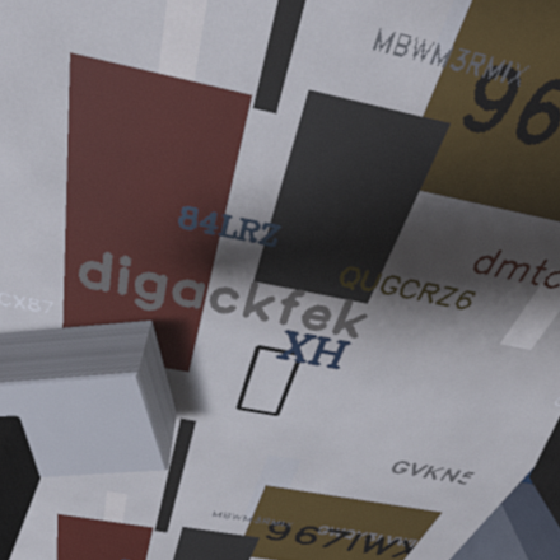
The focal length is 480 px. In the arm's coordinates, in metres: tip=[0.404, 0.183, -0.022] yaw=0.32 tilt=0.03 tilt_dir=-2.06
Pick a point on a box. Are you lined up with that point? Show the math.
Box: pixel (31, 376)
Where the gripper would land: (270, 260)
Gap right in the image ≈ -0.072 m
Gap up in the image ≈ -0.028 m
Image right, in the arm's axes = (cos(yaw), sin(yaw)) = (cos(0.32), sin(0.32)) = (0.949, 0.315)
Image up, in the arm's axes = (-sin(yaw), cos(yaw)) = (-0.315, 0.949)
Move = gap right * image right + gap up * image up = -0.072 * (0.949, 0.315) + (-0.028) * (-0.315, 0.949) = (-0.060, -0.049) m
Target = tip + move = (0.404, 0.183) + (-0.060, -0.049) = (0.344, 0.134) m
Length of the move = sqrt((-0.060)^2 + (-0.049)^2) = 0.077 m
Lined up (within 0.02 m)? 0.077 >= 0.02, so no
